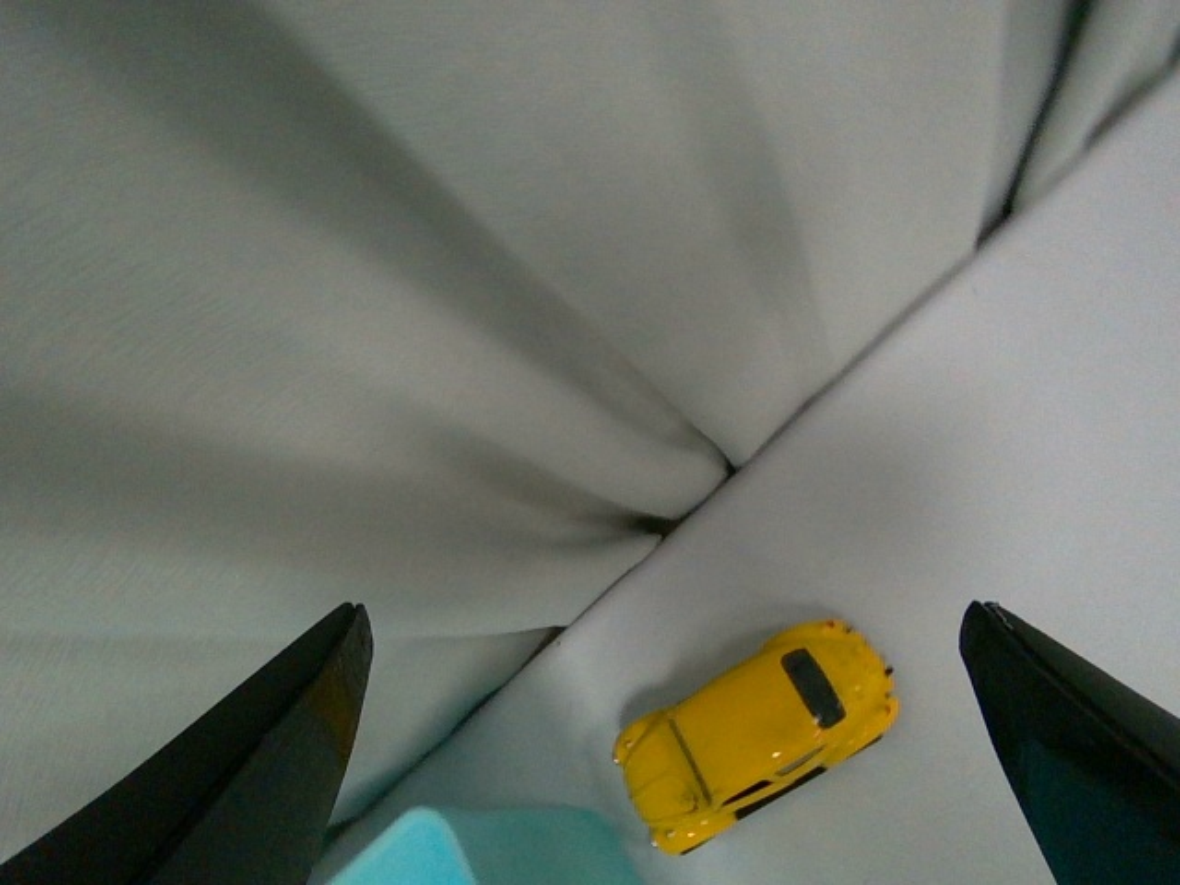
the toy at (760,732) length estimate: 4.0 inches
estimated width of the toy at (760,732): 1.6 inches
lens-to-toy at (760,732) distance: 9.4 inches
